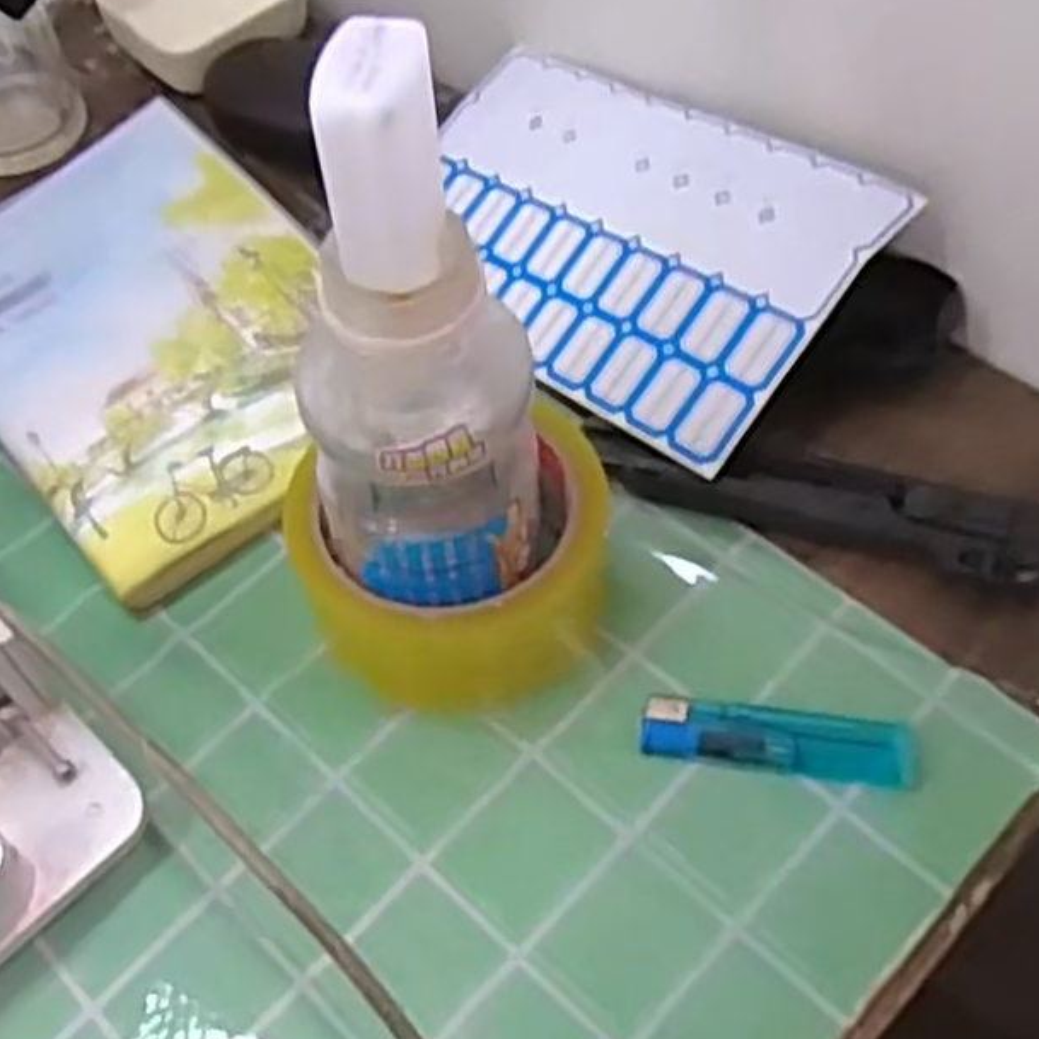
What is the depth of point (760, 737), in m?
0.365
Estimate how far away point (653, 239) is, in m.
0.460
